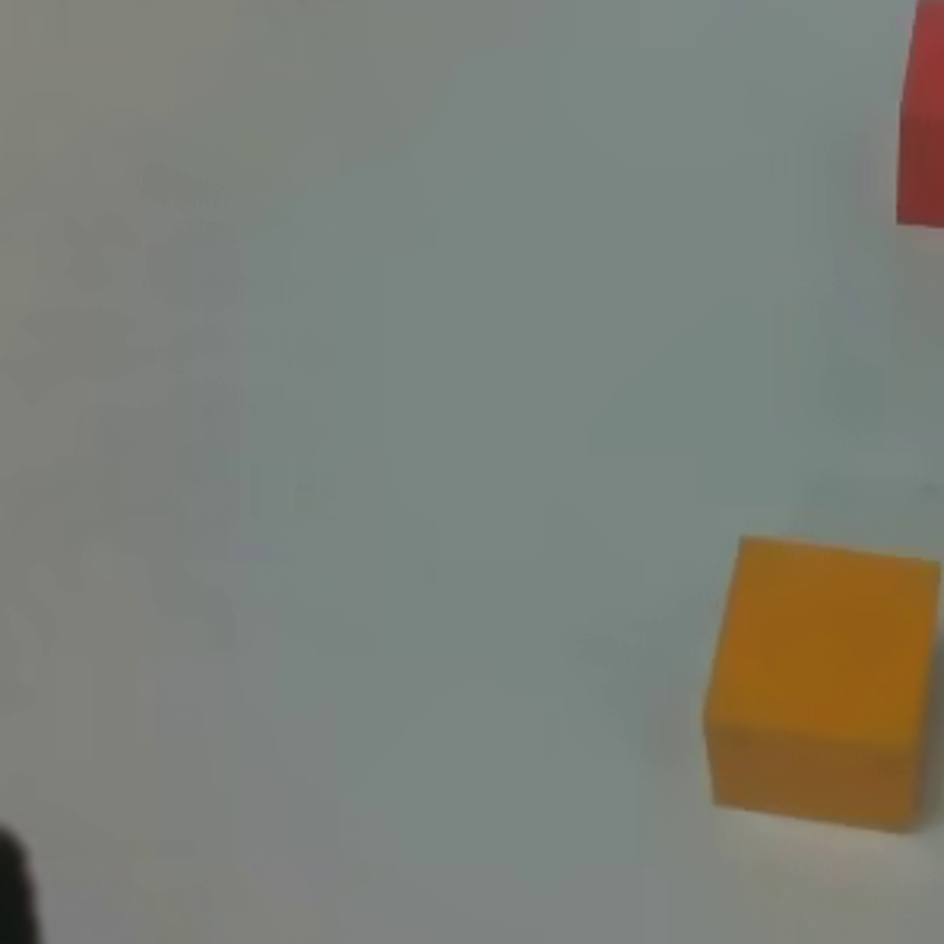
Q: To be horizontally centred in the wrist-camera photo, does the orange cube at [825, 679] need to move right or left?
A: left
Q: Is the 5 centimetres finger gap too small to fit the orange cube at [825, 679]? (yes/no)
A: no
